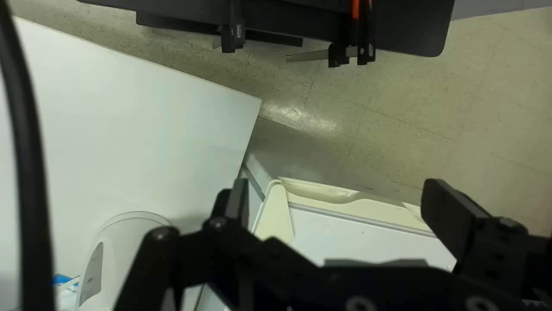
Please tell me whether the spot at pixel x=448, y=117 or the spot at pixel x=538, y=188 is farther from the camera. spot at pixel x=538, y=188
Pick the farther one: the spot at pixel x=317, y=249 or the spot at pixel x=438, y=109. spot at pixel x=438, y=109
distance from camera to the spot at pixel x=536, y=103? In m, please. 2.12
Which one is closer to the lens, the spot at pixel x=498, y=264 or the spot at pixel x=418, y=140, in this image? spot at pixel x=498, y=264
